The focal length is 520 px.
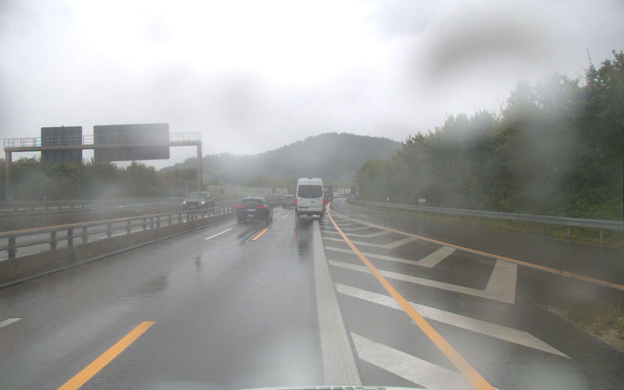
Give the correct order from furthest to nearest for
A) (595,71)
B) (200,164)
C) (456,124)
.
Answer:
(200,164), (456,124), (595,71)

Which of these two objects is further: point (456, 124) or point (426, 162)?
point (426, 162)

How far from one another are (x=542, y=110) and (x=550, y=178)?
3722mm

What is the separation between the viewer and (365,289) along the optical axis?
864cm

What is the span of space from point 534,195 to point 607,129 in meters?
6.54

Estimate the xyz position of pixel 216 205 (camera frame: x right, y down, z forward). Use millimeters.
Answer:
(-5458, 735, 28590)

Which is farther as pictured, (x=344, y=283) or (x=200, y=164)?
(x=200, y=164)

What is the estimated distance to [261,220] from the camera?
28048 millimetres

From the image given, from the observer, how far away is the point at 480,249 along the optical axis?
1559cm

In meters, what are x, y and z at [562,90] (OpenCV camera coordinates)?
(14.23, -5.59, 30.49)

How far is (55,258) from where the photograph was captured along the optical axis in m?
10.4

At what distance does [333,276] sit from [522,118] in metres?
23.8

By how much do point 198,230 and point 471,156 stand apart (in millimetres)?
24553

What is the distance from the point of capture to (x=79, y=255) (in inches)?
454

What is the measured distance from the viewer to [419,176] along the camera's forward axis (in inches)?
2123

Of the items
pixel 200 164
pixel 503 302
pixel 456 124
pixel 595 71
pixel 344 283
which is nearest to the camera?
pixel 503 302

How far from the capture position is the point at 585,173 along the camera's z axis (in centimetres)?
2610

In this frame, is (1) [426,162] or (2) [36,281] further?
(1) [426,162]

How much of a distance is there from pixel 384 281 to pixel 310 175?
24.4m

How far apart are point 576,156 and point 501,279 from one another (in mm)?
19601

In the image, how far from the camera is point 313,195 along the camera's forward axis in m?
33.8

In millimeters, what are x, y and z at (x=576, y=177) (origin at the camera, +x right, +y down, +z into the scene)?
(13420, -685, 27212)

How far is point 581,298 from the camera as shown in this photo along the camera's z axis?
708 cm
